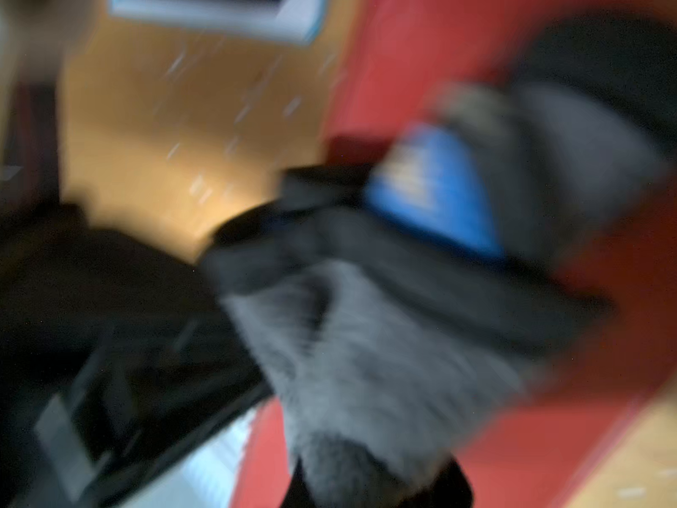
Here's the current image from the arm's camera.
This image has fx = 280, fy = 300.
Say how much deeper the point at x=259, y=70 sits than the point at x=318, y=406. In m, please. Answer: 0.136 metres
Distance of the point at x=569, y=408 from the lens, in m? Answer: 0.125 metres
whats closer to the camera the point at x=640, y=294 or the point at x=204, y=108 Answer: the point at x=640, y=294
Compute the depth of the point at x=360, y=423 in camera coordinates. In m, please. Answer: 0.058 metres
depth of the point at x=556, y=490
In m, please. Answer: 0.131 metres
